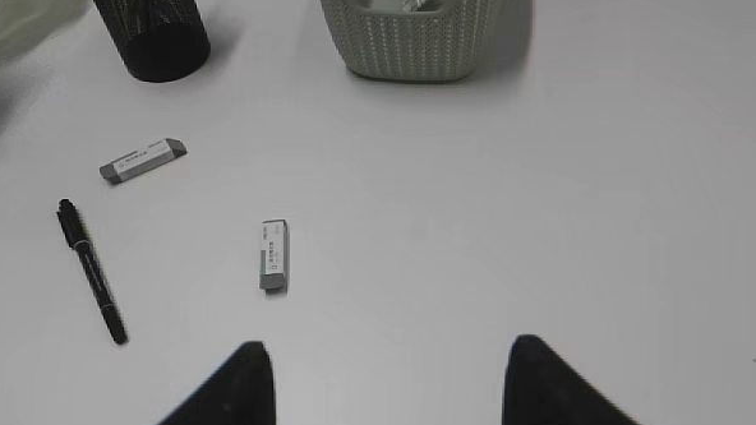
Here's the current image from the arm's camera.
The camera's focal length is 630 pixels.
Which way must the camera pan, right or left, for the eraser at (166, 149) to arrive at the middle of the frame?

Left.

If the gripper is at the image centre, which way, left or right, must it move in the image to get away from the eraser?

Right.

